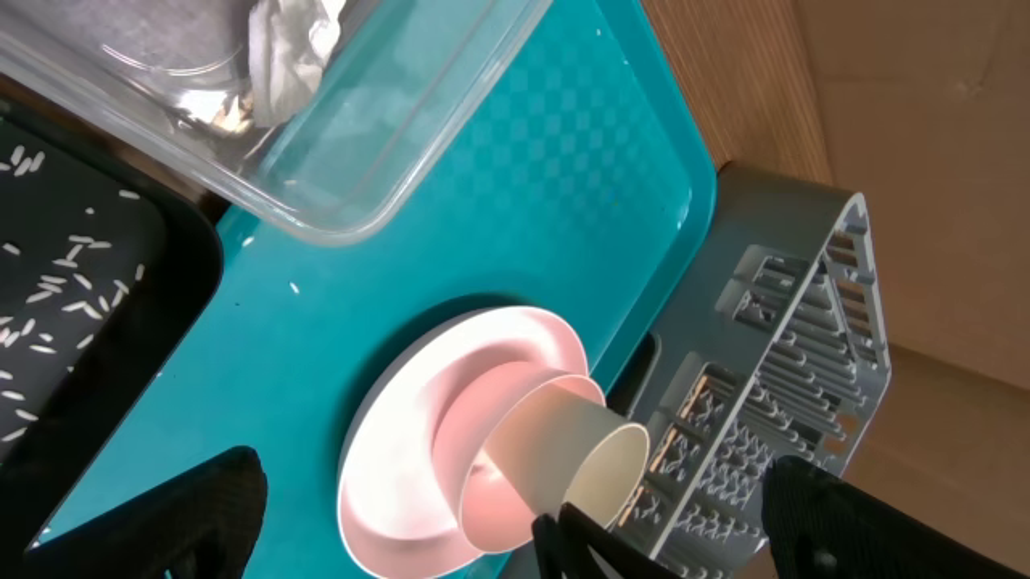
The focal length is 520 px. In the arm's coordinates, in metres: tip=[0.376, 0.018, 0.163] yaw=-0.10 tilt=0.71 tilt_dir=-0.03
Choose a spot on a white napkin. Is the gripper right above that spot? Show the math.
White napkin: pixel (295, 26)
Going straight down, the gripper lands at: (244, 244)
Gap right in the image ≈ 0.019 m
Gap up in the image ≈ 0.079 m
Image right, in the arm's axes = (cos(yaw), sin(yaw)) = (cos(-0.10), sin(-0.10)) = (0.995, -0.100)
Image up, in the arm's axes = (-sin(yaw), cos(yaw)) = (0.100, 0.995)
Move = gap right × image right + gap up × image up = 0.019 × (0.995, -0.100) + 0.079 × (0.100, 0.995) = (0.027, 0.077) m
New position = tip + move = (0.376, 0.018) + (0.027, 0.077) = (0.403, 0.095) m
Distance to move = √(0.027² + 0.077²) = 0.082 m
Lined up (within 0.02 m)? 0.082 ≥ 0.02, so no
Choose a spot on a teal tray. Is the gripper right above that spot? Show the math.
Teal tray: pixel (552, 219)
Going straight down, the gripper lands at: (244, 244)
Gap right in the image ≈ 0.177 m
Gap up in the image ≈ -0.022 m, ignoring height (the point only appears above the landing spot because of the viewpoint)
Image right, in the arm's axes = (cos(yaw), sin(yaw)) = (cos(-0.10), sin(-0.10)) = (0.995, -0.100)
Image up, in the arm's axes = (-sin(yaw), cos(yaw)) = (0.100, 0.995)
Move = gap right × image right + gap up × image up = 0.177 × (0.995, -0.100) + (-0.022) × (0.100, 0.995) = (0.174, -0.040) m
New position = tip + move = (0.376, 0.018) + (0.174, -0.040) = (0.550, -0.022) m
Distance to move = √(0.174² + (-0.040)²) = 0.179 m
Lined up (within 0.02 m)? 0.179 ≥ 0.02, so no
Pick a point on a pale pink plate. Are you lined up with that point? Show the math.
Pale pink plate: pixel (406, 541)
Going straight down, the gripper lands at: (244, 244)
Gap right in the image ≈ 0.055 m
Gap up in the image ≈ -0.209 m
Image right, in the arm's axes = (cos(yaw), sin(yaw)) = (cos(-0.10), sin(-0.10)) = (0.995, -0.100)
Image up, in the arm's axes = (-sin(yaw), cos(yaw)) = (0.100, 0.995)
Move = gap right × image right + gap up × image up = 0.055 × (0.995, -0.100) + (-0.209) × (0.100, 0.995) = (0.034, -0.213) m
New position = tip + move = (0.376, 0.018) + (0.034, -0.213) = (0.410, -0.195) m
Distance to move = √(0.034² + (-0.213)²) = 0.216 m
Lined up (within 0.02 m)? 0.216 ≥ 0.02, so no
